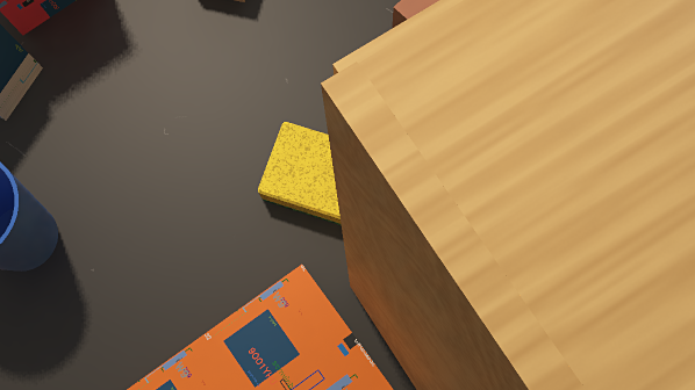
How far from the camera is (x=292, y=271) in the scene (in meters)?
0.630

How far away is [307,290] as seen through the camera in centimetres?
60.7

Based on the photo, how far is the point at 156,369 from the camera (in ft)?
1.950

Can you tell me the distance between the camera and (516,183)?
0.722ft

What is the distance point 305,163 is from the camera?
2.057ft

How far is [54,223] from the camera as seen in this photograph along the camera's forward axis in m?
0.636

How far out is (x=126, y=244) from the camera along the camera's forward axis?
25.18 inches

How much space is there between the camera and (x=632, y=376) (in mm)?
205

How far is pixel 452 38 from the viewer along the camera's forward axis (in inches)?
9.17
